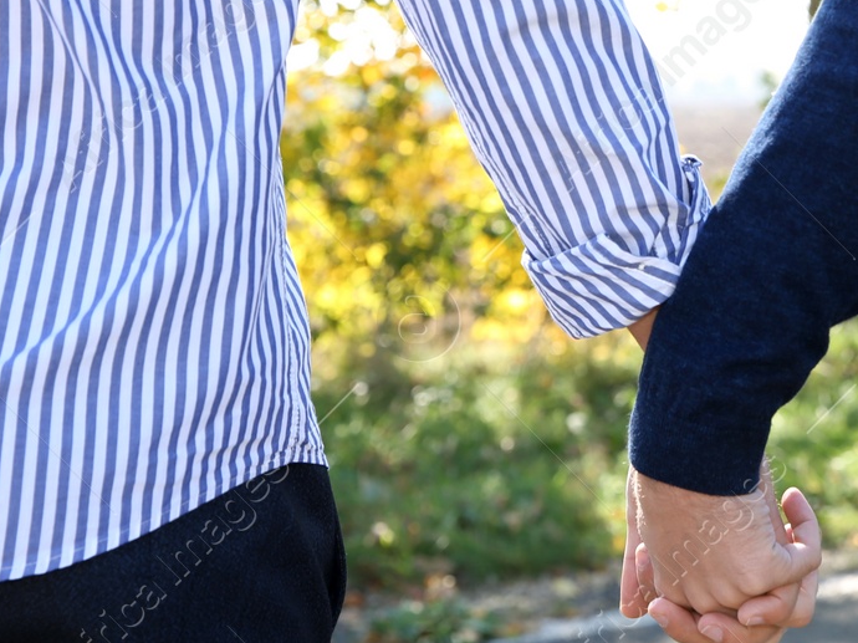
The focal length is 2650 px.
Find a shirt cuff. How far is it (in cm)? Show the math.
Pixel: (621, 269)
Opposite edges: (551, 317), (710, 204)
Size in the image = √((710 - 551)² + (317 - 204)²) = 195 px
Real size ≈ 10.7 cm
Distance from the camera = focal length × real size / size in the image = 2650 × 10.7 / 195 = 145.4 cm
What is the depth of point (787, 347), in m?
1.40
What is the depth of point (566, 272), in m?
1.46
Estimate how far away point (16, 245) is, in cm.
123.6
